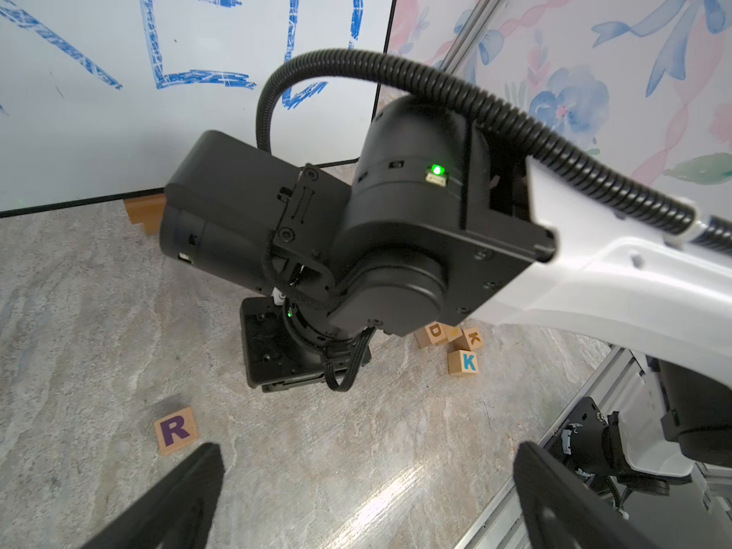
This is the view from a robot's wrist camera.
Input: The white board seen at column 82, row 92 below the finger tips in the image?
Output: No
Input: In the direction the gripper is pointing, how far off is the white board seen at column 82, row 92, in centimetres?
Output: Approx. 21.9 cm
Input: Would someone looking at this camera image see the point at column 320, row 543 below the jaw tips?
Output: Yes
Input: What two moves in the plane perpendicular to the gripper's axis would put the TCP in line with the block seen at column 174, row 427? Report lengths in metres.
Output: 0.175 m to the left and 0.146 m down
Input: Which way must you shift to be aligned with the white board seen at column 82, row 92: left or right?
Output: Left
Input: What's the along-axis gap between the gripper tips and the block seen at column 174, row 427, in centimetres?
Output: Approx. 12.7 cm
